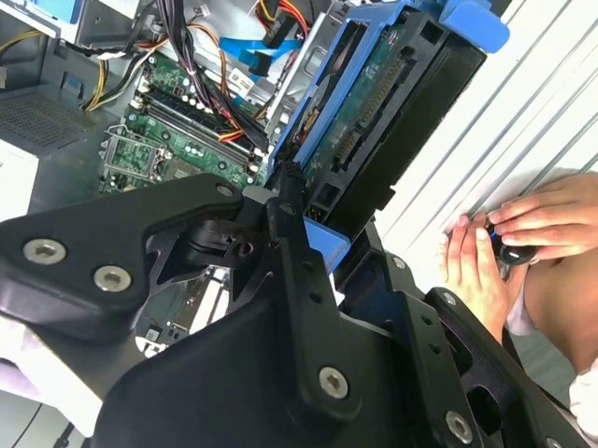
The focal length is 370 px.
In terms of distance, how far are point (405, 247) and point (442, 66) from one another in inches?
17.44

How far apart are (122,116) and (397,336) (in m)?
0.453

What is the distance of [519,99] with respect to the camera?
424mm

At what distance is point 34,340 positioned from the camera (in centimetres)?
6.0

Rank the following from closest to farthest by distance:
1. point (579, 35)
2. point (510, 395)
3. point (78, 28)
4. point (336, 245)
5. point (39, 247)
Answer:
point (39, 247) < point (510, 395) < point (336, 245) < point (78, 28) < point (579, 35)

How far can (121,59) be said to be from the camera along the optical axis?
41.3 cm

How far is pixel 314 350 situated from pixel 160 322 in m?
0.413

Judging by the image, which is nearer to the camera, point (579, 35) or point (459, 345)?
point (459, 345)

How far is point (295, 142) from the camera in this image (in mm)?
172

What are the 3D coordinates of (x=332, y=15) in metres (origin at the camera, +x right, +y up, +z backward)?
(0.025, 0.148, -0.264)

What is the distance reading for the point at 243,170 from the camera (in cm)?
45.7

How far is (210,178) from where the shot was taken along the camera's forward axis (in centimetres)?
11.2

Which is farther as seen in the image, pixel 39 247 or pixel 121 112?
pixel 121 112

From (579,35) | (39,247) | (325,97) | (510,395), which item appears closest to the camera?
(39,247)

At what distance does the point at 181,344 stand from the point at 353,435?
0.109 ft

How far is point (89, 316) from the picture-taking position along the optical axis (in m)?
0.060

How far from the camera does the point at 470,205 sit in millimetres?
488

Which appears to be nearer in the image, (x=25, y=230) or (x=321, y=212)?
(x=25, y=230)

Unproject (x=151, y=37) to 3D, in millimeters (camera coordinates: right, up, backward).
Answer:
(-149, 189, -376)

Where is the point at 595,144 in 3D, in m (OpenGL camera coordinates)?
(0.361, 0.095, -0.443)

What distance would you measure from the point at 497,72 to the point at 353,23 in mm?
339

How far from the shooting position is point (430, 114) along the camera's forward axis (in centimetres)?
10.7

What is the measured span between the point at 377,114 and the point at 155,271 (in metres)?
0.079
